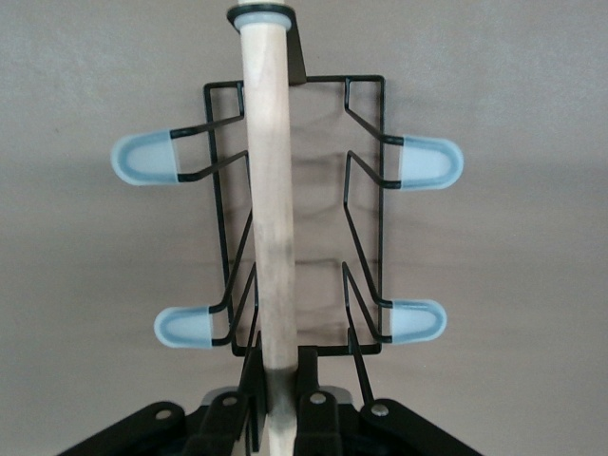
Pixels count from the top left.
please estimate depth for the rod at [271, 190]
(Unit: centimetres)

12

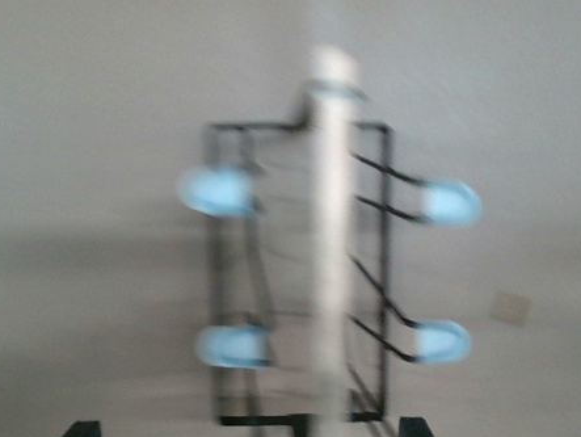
please estimate depth for the holder at [241, 270]
(Unit: centimetres)

38

